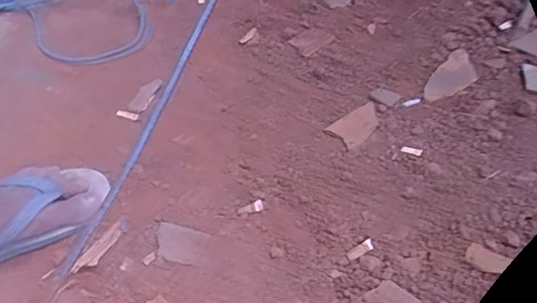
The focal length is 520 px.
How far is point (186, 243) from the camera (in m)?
0.586
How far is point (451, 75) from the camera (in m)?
0.700
